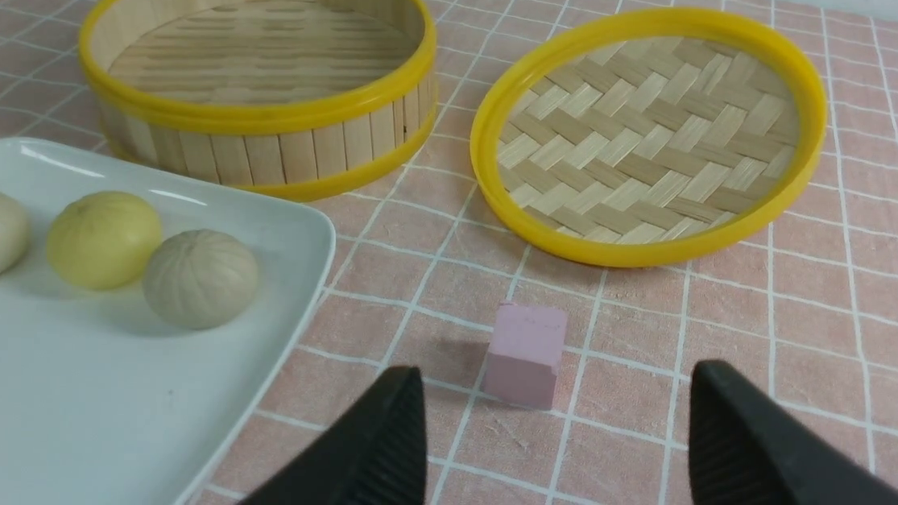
### narrower than 1.4 centimetres, the pink cube @ (527, 345)? Reply YES or NO.
NO

### whats closer to the camera the basket @ (258, 55) or the pink cube @ (527, 345)
pink cube

### Edge to edge, how wide is the shallow woven lid @ (648, 137) in cm? Number only.
19.2

### From this vantage point, how far off is the shallow woven lid @ (648, 137) in cm? Number only.
49.2

